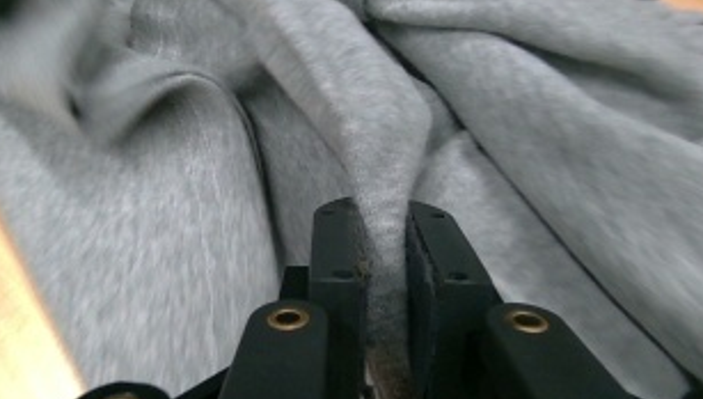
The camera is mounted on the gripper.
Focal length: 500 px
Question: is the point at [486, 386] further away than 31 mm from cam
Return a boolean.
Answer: True

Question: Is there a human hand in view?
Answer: No, no human hand can be seen.

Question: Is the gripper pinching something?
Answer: Yes, a fold of material is held between its jaws.

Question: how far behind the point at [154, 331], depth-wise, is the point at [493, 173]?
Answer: 41 mm.

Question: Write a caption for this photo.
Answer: A black gripper grasps a fold of grey fabric lying on a light wooden-looking surface.

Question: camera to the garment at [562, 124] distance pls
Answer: 135 mm.

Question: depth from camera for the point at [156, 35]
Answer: 168 mm.

